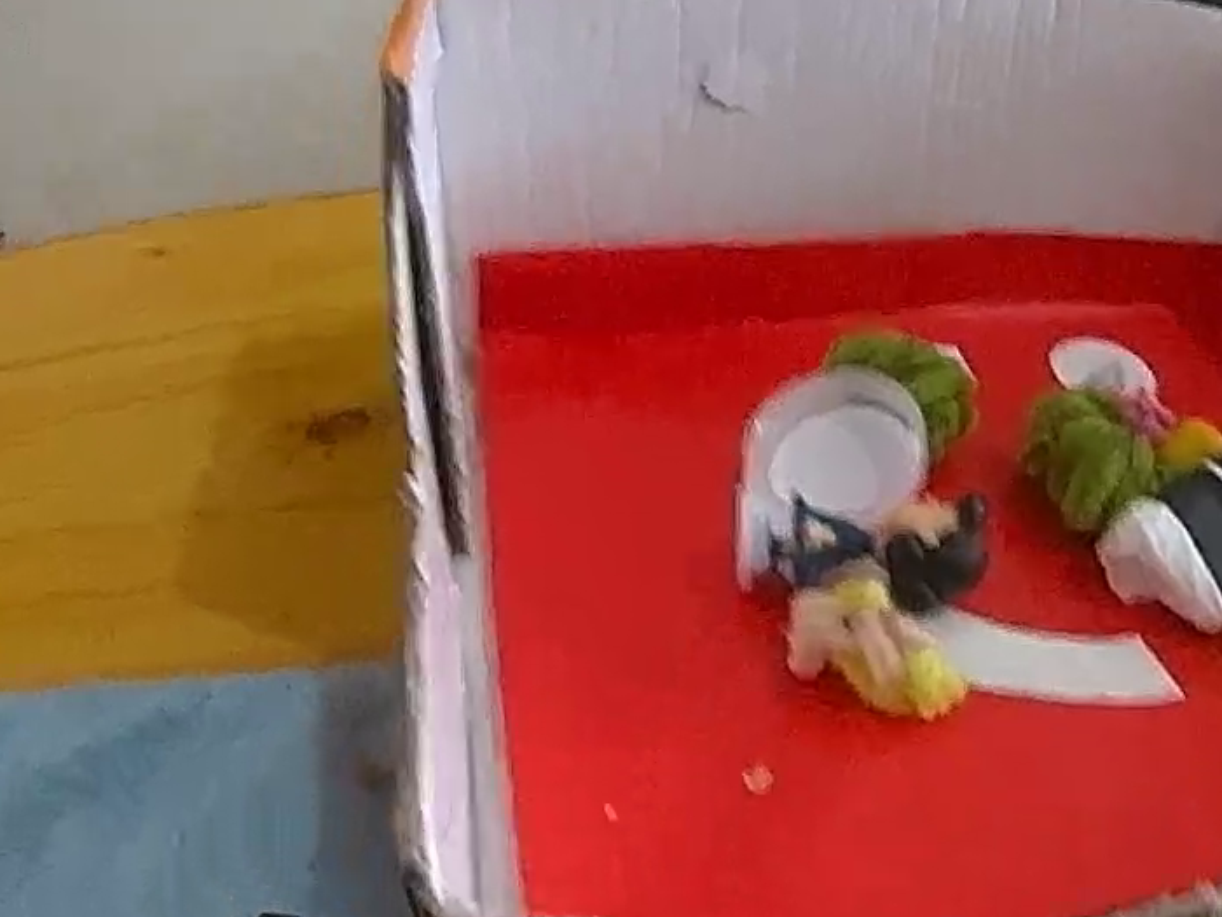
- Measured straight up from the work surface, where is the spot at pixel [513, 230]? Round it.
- It's 0.04 metres up.
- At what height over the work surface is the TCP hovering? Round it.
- The tips are 0.04 metres up.
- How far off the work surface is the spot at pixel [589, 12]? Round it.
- Its height is 0.10 metres.
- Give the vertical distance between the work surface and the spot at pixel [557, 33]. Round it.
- It's 0.09 metres up.
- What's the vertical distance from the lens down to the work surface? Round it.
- The camera is at 0.15 metres.
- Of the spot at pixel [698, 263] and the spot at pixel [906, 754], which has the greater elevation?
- It's the spot at pixel [698, 263].
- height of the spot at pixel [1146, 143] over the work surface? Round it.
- Its height is 0.06 metres.
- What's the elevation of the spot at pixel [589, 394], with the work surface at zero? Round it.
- It's 0.00 metres up.
